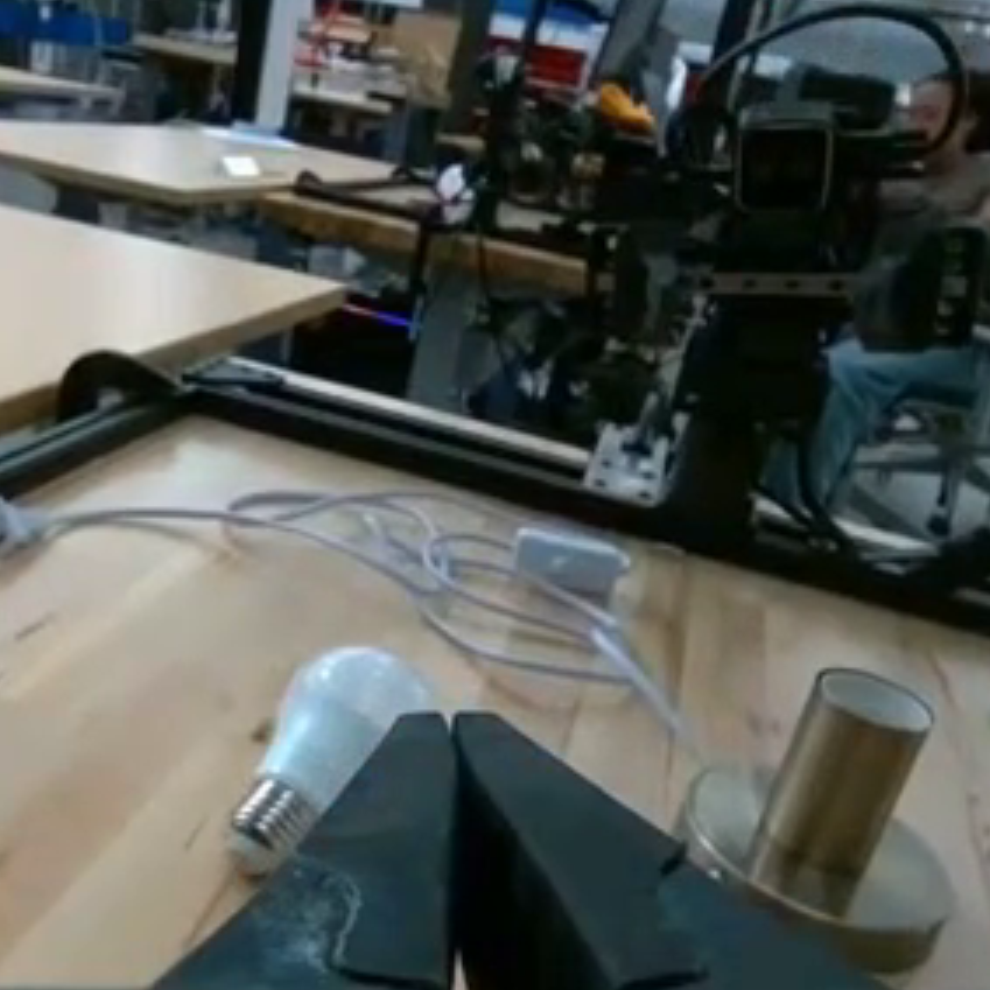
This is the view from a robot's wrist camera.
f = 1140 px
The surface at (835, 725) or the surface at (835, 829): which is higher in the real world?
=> the surface at (835, 725)
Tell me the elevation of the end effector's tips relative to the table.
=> 7.2 inches
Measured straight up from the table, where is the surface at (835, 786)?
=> 1.8 inches
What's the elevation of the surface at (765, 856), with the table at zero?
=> 0.6 inches
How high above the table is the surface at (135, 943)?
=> 0.0 inches
